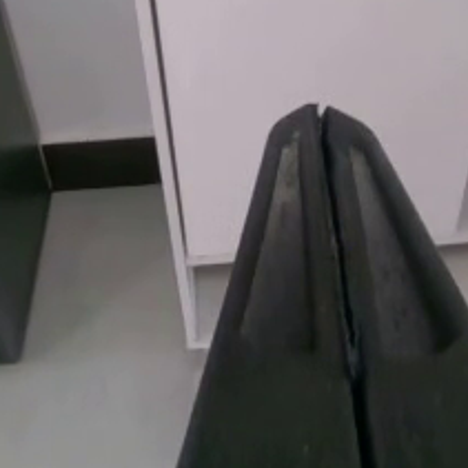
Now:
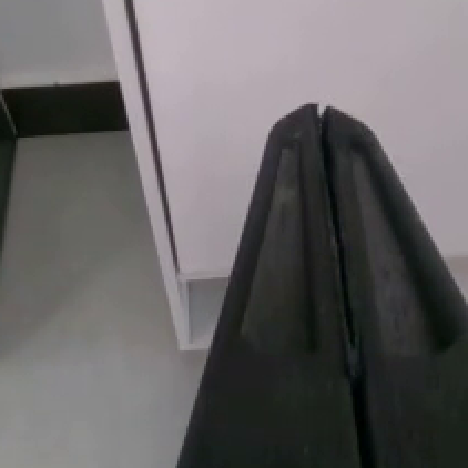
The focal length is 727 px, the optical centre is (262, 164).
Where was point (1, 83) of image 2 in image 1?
[42, 139]
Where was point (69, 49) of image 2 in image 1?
[101, 108]
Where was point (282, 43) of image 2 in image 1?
[261, 39]
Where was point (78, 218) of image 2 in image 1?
[103, 252]
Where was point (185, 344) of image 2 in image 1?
[191, 342]
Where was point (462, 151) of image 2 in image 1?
[406, 138]
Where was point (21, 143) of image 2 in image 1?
[54, 196]
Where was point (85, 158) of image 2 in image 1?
[108, 209]
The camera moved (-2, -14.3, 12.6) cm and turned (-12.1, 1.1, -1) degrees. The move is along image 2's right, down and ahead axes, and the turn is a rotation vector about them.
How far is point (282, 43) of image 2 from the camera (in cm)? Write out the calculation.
In image 1: (261, 39)
Lens distortion: small
Without the rotation = (261, 39) rotated by (12.1, -1.1, 1) degrees = (250, -128)
Shift in y = -128 - 43 = -171 px
Pixels from centre = -128 - 164 = -292 px
Depth = (focal length × move down - pixels from centre × move ahead) / shift = (727 × (-14.3) - (-292) × 12.6) / (-171) = (-10396.1 - (-3679.2)) / (-171) = -6716.9 / (-171) = 39.3 cm
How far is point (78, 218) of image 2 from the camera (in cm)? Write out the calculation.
In image 1: (103, 252)
Lens distortion: small
Without the rotation = (103, 252) rotated by (12.1, -1.1, 1) degrees = (89, 95)
Shift in y = 95 - 218 = -123 px
Pixels from centre = 95 - 164 = -69 px
Depth = (focal length × move down - pixels from centre × move ahead) / shift = (727 × (-14.3) - (-69) × 12.6) / (-123) = (-10396.1 - (-869.4)) / (-123) = -9526.7 / (-123) = 77.5 cm
